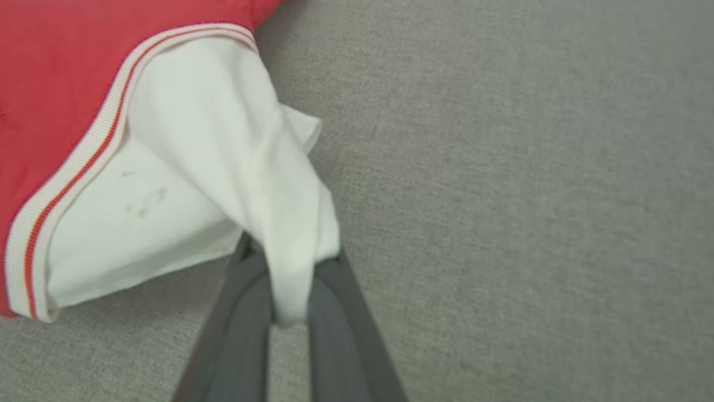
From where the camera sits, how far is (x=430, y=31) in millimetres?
265

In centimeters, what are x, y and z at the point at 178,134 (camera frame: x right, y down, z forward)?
(-5.1, -1.9, 11.4)

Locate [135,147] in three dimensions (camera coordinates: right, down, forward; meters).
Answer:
(-0.073, -0.018, 0.130)

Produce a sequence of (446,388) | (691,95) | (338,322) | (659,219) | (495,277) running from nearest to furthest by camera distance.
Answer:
(338,322), (446,388), (495,277), (659,219), (691,95)

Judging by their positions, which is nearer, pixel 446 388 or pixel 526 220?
pixel 446 388

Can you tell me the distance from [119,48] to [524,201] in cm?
19.2

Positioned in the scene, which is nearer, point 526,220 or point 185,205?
point 185,205

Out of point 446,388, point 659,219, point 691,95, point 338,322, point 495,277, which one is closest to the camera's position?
point 338,322

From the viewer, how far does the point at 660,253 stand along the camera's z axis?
20.4 cm

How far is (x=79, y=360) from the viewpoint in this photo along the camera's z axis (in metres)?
0.157

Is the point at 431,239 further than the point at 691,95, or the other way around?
the point at 691,95

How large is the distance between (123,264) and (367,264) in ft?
0.328

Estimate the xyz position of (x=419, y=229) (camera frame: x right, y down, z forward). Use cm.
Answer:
(2.7, 1.2, 19.6)

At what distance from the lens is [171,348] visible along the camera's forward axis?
0.534 feet

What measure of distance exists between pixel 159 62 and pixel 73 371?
12.8 cm

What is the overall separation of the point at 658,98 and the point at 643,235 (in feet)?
0.306

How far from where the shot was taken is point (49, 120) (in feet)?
0.499

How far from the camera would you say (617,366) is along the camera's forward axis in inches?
7.04

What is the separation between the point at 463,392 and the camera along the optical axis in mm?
169

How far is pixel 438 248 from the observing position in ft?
0.633

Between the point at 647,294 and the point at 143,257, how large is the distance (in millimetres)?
198

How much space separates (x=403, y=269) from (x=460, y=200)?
0.045 m

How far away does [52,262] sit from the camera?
0.118m
